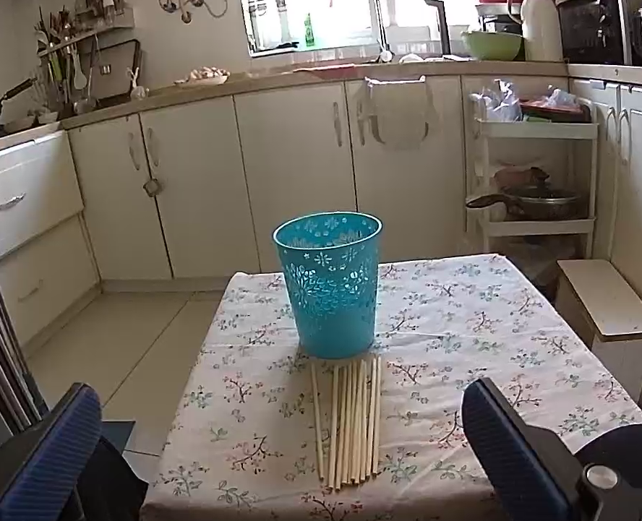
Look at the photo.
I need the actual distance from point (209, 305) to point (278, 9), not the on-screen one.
I get 1324 millimetres.
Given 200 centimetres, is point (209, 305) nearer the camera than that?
Yes.
